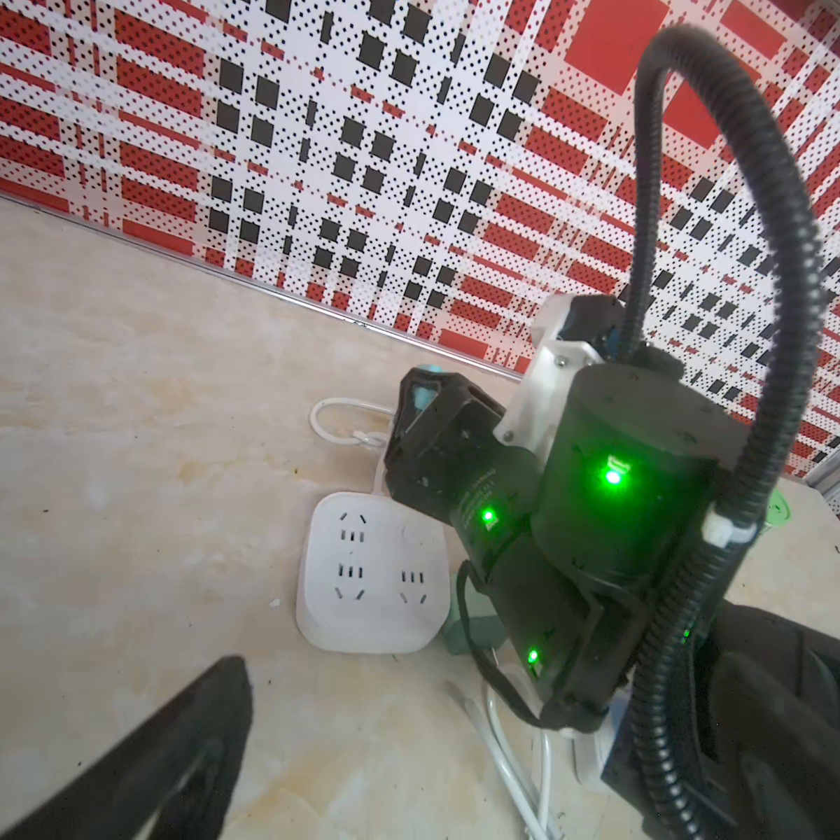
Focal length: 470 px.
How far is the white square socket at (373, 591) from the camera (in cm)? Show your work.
Actual size ≈ 10.4 cm
Endpoints: (371, 653), (377, 492)
Size in pixels = √((377 − 371)² + (653 − 492)²) = 161 px
Depth = focal length × actual size / size in pixels = 470 × 10.4 / 161 = 30.4 cm
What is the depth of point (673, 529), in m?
0.147
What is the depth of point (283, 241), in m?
0.537
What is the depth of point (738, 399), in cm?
74.4
